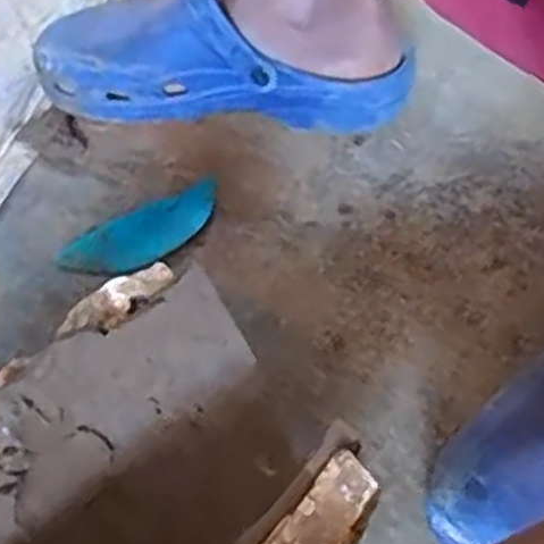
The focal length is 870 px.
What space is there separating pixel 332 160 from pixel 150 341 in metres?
0.26

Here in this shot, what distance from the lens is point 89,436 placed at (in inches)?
17.06

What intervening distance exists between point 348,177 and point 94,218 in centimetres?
18.0

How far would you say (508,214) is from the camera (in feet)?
1.97

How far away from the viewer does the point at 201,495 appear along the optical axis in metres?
0.49

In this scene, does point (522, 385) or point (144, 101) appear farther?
point (144, 101)

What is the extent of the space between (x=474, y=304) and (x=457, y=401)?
73 millimetres

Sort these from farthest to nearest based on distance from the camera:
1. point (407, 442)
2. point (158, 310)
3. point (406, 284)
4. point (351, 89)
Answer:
1. point (351, 89)
2. point (406, 284)
3. point (407, 442)
4. point (158, 310)

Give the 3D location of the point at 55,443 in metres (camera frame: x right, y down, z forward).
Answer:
(-0.107, 0.085, 0.423)

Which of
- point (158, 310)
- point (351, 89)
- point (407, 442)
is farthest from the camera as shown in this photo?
point (351, 89)

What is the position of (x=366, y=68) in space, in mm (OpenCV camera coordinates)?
(67, -143, 636)

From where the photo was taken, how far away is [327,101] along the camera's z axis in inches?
24.86

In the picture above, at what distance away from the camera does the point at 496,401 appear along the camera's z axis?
1.496 feet

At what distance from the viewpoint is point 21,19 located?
739 millimetres

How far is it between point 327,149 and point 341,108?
30 millimetres

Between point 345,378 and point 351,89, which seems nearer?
point 345,378

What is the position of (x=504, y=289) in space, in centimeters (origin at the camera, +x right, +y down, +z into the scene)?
(14.9, 1.1, 55.8)

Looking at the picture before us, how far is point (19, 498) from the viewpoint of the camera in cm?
40.7

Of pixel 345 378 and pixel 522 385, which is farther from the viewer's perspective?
pixel 345 378

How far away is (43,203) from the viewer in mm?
612

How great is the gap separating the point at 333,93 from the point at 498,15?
0.468 ft

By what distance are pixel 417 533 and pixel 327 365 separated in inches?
4.76

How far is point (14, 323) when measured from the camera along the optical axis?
54.7 centimetres
